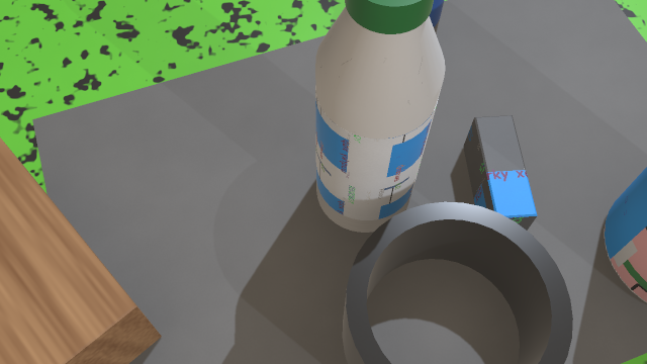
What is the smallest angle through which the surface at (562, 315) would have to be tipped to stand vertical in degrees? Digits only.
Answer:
90
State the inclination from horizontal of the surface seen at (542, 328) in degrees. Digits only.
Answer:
90
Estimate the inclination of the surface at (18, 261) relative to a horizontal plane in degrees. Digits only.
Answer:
0
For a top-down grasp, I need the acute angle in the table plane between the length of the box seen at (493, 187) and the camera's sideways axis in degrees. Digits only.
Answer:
86
